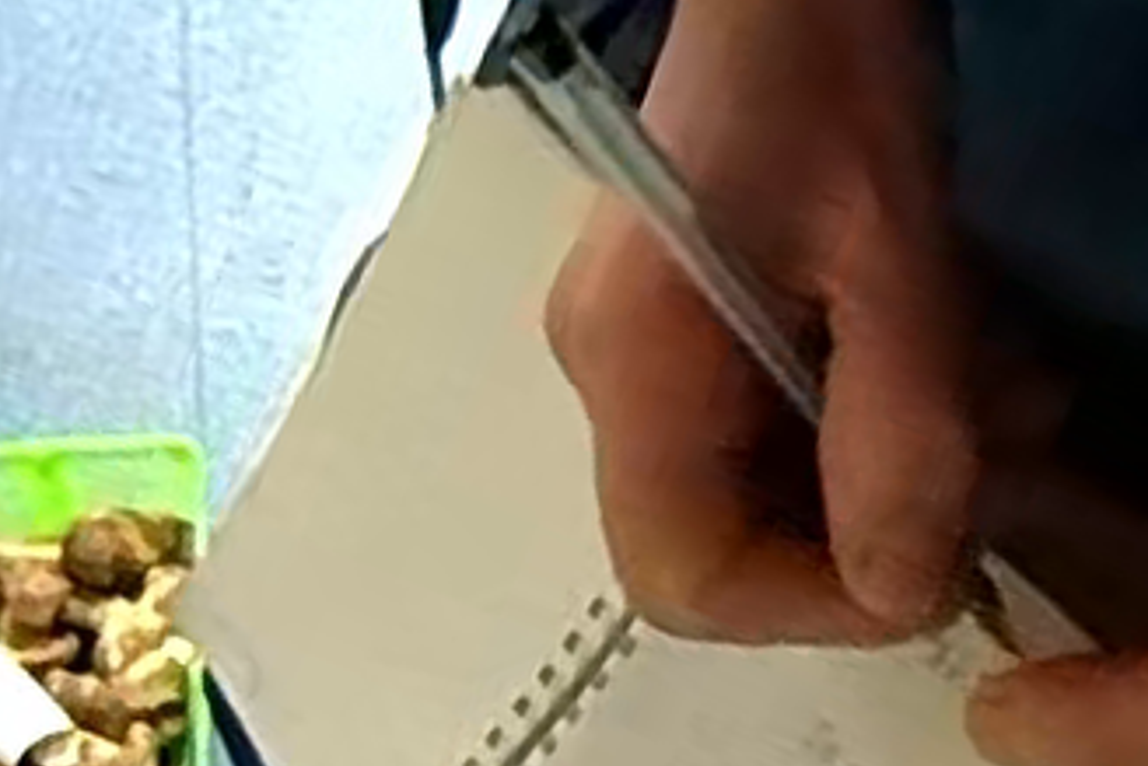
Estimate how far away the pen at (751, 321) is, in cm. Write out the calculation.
Edges: (519, 32), (999, 593)
Real size parallel to the image plane ≈ 11.2 cm
Size in pixels = sqrt((999 - 519)^2 + (593 - 32)^2) = 738 px
Focal length ≈ 2080 px
Distance from the camera = focal length * real size / size in pixels = 2080 * 11.2 / 738 = 31.6 cm
